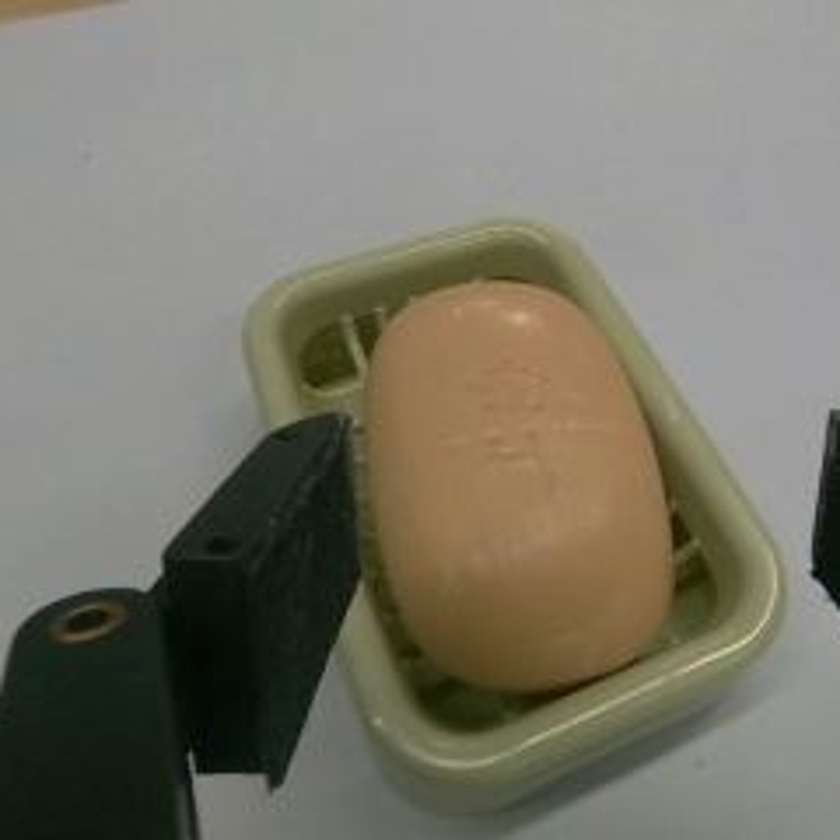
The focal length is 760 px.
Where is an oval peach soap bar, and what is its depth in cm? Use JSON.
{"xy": [516, 481], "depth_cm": 13.8}
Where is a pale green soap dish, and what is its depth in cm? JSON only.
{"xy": [474, 743], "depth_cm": 12.7}
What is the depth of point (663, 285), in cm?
22.6
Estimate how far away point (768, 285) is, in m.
0.228
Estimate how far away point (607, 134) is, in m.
0.263
